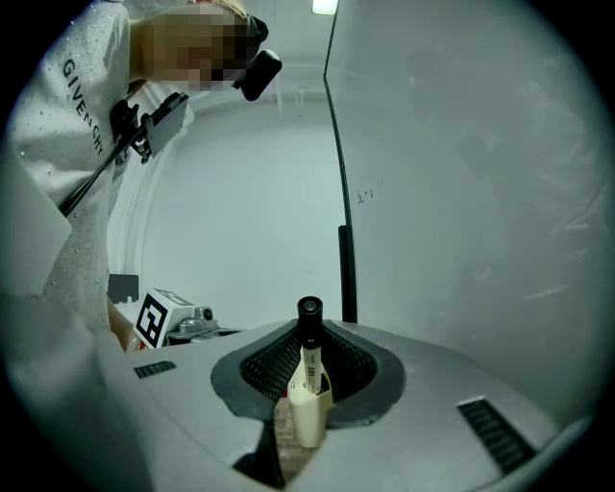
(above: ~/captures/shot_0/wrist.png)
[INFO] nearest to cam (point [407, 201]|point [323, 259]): point [407, 201]
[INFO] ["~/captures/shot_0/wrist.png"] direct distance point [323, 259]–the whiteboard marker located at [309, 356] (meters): 1.28
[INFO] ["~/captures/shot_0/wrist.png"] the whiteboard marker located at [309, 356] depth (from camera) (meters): 0.10
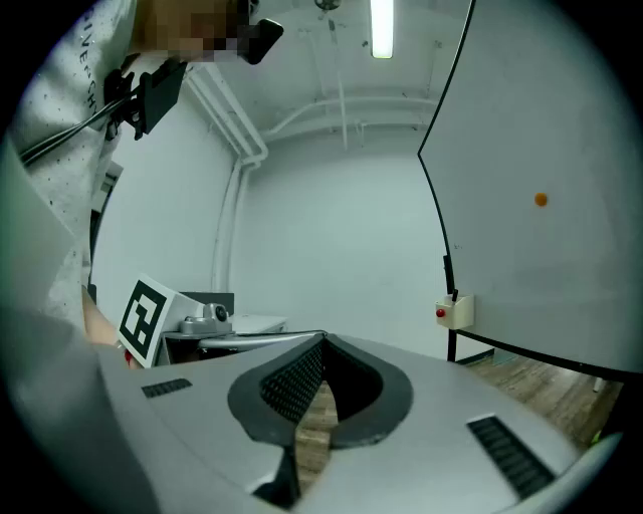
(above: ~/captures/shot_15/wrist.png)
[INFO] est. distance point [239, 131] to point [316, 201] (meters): 1.57
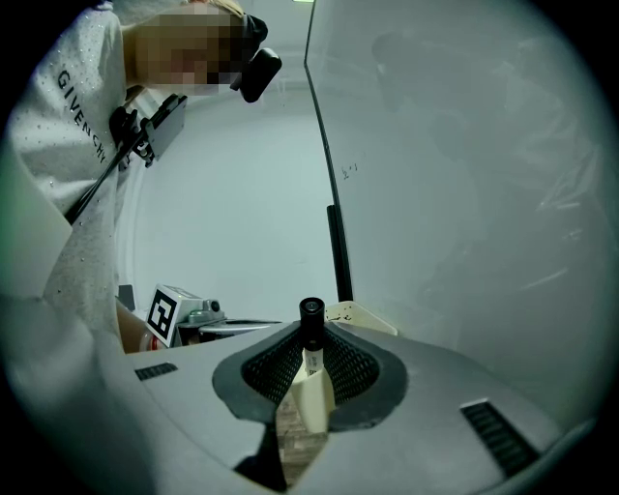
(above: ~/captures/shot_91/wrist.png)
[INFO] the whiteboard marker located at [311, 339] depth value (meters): 0.10
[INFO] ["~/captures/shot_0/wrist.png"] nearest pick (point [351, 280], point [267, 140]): point [351, 280]
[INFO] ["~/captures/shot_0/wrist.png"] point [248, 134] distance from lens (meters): 1.57
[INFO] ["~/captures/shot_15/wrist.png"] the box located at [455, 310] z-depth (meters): 0.43
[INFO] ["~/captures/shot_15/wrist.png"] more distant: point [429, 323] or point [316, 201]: point [316, 201]
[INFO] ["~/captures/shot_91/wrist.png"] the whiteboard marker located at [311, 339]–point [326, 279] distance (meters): 1.30
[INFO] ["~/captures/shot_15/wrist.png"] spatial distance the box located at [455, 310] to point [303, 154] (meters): 2.76
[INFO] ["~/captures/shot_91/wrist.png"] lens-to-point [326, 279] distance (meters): 1.37
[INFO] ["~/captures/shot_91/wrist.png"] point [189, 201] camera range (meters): 1.24
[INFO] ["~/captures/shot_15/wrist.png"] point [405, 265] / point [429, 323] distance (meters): 0.76
